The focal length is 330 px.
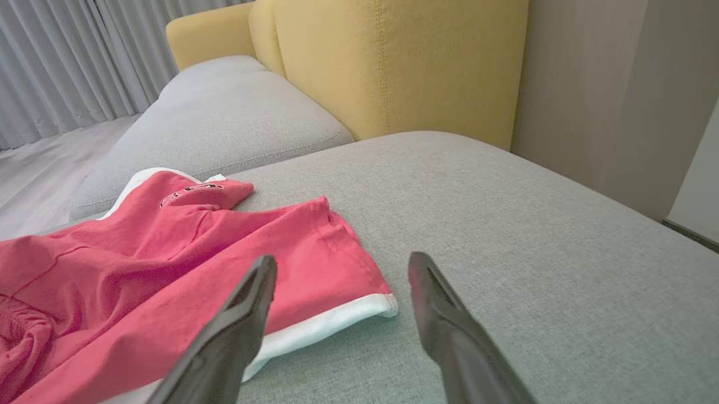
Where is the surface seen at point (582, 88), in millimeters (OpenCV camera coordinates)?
(372, -188, 591)

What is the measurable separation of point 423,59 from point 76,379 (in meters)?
0.60

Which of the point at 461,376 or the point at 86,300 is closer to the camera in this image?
the point at 461,376

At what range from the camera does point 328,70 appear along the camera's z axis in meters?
0.82

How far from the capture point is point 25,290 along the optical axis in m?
0.19

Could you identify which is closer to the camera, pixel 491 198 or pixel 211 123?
pixel 491 198

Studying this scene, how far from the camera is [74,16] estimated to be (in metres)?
2.70

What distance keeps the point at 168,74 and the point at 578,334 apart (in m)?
3.72

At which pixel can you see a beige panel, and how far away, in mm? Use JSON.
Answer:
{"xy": [579, 70], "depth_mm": 587}

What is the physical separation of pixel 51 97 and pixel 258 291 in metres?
4.00

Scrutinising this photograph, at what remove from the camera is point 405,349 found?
0.610ft

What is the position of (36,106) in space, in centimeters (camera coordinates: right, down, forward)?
(-289.9, -87.2, 280.5)

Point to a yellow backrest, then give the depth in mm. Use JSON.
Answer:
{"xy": [404, 51], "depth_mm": 576}

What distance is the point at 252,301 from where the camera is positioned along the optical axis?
8.4cm

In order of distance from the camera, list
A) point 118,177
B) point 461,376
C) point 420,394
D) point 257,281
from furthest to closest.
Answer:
point 118,177
point 420,394
point 257,281
point 461,376

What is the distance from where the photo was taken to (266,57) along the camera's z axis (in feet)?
5.95

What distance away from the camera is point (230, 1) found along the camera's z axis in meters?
3.08

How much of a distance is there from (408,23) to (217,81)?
1.02 metres

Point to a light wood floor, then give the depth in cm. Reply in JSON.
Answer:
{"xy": [2, 204], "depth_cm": 156.5}

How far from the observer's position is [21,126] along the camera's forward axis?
280.1cm
